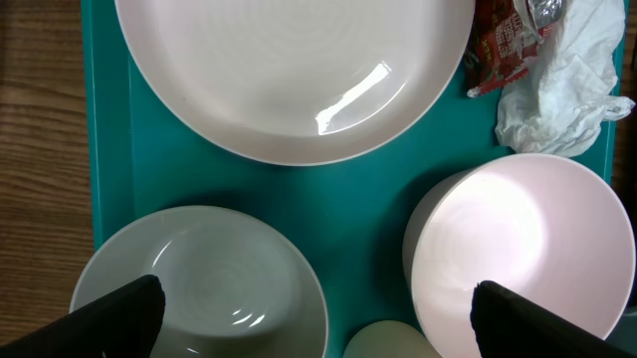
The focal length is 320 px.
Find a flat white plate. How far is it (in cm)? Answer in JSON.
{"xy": [294, 69], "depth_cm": 18.6}
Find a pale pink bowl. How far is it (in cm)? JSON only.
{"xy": [513, 248], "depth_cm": 20.6}
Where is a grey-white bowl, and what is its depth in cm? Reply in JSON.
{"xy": [204, 288], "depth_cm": 19.3}
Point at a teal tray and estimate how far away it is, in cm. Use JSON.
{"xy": [100, 149], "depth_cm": 17.1}
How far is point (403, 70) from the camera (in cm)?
18.8
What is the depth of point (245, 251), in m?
0.192
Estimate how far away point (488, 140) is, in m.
0.200
